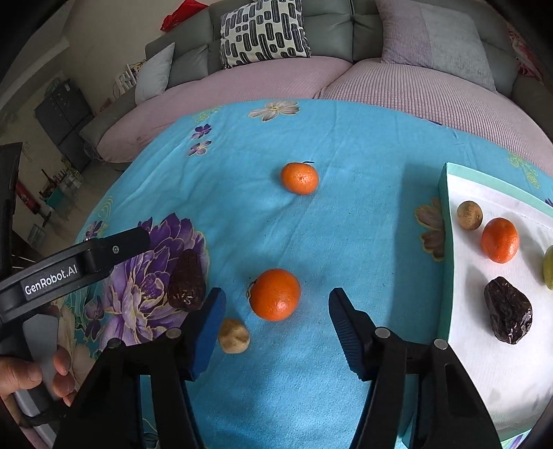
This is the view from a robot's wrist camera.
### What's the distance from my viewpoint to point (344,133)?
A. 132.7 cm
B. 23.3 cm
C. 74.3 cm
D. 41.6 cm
B

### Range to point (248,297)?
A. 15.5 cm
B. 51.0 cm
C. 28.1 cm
A

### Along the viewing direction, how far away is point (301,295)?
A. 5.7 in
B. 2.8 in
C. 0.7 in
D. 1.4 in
A

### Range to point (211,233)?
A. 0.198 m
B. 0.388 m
A

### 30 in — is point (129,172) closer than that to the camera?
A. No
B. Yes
B

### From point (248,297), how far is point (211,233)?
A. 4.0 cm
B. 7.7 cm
B

